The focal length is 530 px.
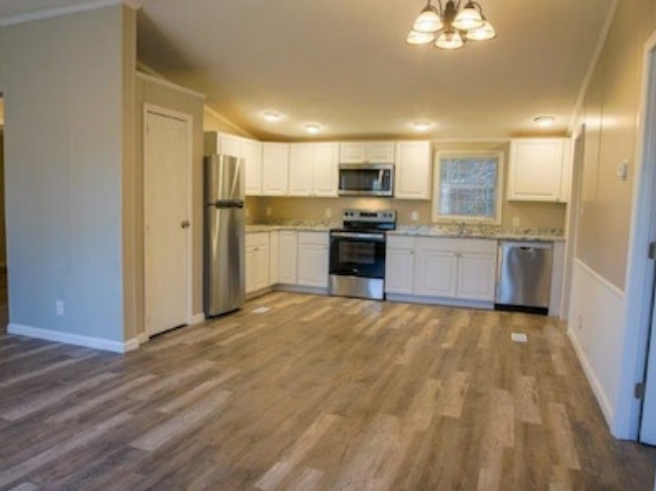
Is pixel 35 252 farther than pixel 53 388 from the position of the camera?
Yes

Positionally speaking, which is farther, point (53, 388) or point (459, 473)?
point (53, 388)

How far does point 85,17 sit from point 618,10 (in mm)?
3900

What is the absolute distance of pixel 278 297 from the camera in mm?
6893

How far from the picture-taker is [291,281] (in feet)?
23.8

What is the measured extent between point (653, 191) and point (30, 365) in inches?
162

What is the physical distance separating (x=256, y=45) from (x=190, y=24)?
62cm

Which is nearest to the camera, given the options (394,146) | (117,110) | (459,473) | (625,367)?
(459,473)

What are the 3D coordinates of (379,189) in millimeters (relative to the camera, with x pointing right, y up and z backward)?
(667, 737, -7117)

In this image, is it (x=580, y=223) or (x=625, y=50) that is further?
(x=580, y=223)

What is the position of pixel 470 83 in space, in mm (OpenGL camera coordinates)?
(1367, 1565, -5265)

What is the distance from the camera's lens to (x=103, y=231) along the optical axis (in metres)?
4.13

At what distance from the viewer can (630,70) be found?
3.28 m

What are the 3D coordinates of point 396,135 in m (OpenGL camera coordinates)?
(0.90, 1.48, -7.24)

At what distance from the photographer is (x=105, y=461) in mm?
2423

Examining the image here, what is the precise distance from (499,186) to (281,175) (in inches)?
115

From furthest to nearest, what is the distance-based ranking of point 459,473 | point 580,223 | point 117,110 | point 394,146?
point 394,146, point 580,223, point 117,110, point 459,473

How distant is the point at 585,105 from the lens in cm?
522

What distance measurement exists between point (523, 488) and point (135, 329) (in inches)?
123

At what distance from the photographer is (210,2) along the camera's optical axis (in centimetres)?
412

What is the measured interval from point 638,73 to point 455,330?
9.59 feet

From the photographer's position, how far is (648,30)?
9.54ft

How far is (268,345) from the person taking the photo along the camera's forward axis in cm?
453
